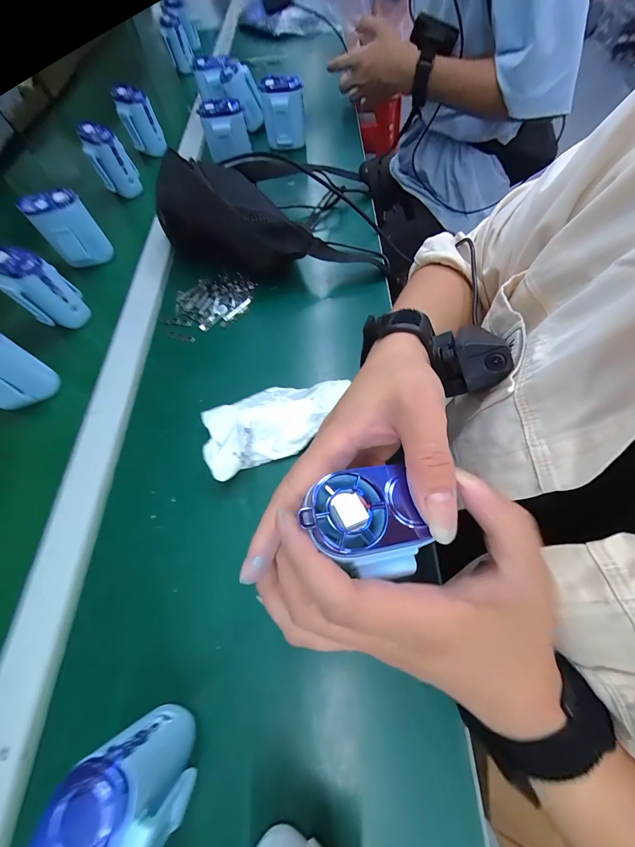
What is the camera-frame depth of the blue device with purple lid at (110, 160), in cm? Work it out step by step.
Edge pixels: (85, 121), (135, 198)
Real size across the line of sight ≈ 15.0 cm
Size in the image = √((135 - 85)² + (198 - 121)²) = 92 px
Focal length ≈ 310 px
Depth = focal length × real size / size in the image = 310 × 15.0 / 92 = 50.5 cm
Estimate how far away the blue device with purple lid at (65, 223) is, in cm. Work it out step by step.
Edge pixels: (39, 193), (103, 264)
Real size across the line of sight ≈ 13.0 cm
Size in the image = √((103 - 39)² + (264 - 193)²) = 96 px
Depth = focal length × real size / size in the image = 310 × 13.0 / 96 = 42.0 cm
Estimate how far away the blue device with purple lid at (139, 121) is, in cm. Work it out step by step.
Edge pixels: (124, 84), (155, 157)
Real size across the line of sight ≈ 14.4 cm
Size in the image = √((155 - 124)² + (157 - 84)²) = 79 px
Depth = focal length × real size / size in the image = 310 × 14.4 / 79 = 56.5 cm
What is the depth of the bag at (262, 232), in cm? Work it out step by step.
Edge pixels: (169, 241), (383, 258)
Real size across the line of sight ≈ 29.1 cm
Size in the image = √((383 - 169)² + (258 - 241)²) = 215 px
Depth = focal length × real size / size in the image = 310 × 29.1 / 215 = 42.0 cm
